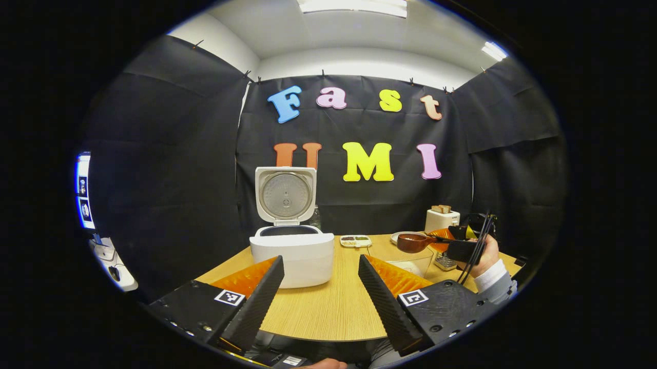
which one closer to camera, the point at [290, 241] or the point at [327, 184]? Use a full sentence.
From the camera's viewpoint, the closer of the point at [290, 241] and the point at [327, 184] is the point at [290, 241].
which one closer to camera, the point at [260, 185] or the point at [377, 125]? Use a full sentence.
From the camera's viewpoint, the closer of the point at [260, 185] and the point at [377, 125] is the point at [260, 185].
which one closer to camera, the point at [277, 211] or the point at [382, 267]? Use a full sentence.
From the camera's viewpoint, the closer of the point at [277, 211] and the point at [382, 267] is the point at [382, 267].
Depth to the point at [364, 104], please. Answer in millimeters. Use a full sentence.
Measured from the camera, the point at [364, 104] is 982 mm away.
Could you tell me how far apart the point at [382, 267] and the point at [260, 185] really are (millimeters)? Reply in plain English.
Straight-line distance, the point at [382, 267] to the point at [260, 185]: 522 mm.
Could you work out the distance between the point at [377, 125] and the point at [277, 211] (millimeters)? Use a full sentence.
The distance from the point at [377, 125] to the point at [277, 211] is 861 mm.
